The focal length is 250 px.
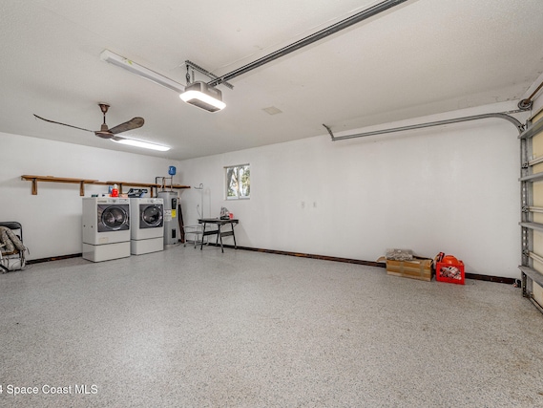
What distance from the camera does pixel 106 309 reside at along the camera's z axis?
286 centimetres

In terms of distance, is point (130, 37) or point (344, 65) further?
point (344, 65)

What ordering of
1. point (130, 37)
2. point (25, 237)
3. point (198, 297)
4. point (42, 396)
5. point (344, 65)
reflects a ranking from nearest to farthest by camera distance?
point (42, 396) → point (130, 37) → point (344, 65) → point (198, 297) → point (25, 237)

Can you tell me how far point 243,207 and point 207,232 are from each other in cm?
116

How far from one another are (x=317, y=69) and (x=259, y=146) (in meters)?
3.77

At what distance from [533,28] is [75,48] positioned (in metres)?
4.19

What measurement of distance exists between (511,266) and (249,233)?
514cm

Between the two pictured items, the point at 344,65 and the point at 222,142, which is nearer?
the point at 344,65

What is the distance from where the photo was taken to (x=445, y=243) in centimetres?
410

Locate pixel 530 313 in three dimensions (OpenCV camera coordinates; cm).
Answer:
(275, 117, 259)

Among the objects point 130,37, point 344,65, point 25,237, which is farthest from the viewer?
point 25,237

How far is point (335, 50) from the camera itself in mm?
2430

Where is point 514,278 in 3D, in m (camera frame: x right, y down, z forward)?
(3.59, 1.10, 3.60)

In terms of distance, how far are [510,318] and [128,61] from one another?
465 centimetres

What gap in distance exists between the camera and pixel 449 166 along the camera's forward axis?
4058 millimetres

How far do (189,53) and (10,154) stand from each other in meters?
5.33

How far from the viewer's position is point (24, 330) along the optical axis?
239cm

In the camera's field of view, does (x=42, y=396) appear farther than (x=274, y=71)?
No

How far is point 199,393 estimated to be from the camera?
61.4 inches

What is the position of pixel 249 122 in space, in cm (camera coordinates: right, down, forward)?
(-41, -151, 457)

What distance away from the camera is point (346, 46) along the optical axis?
7.77 feet

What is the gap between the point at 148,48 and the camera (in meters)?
2.37

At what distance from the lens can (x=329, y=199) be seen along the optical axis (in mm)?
5294
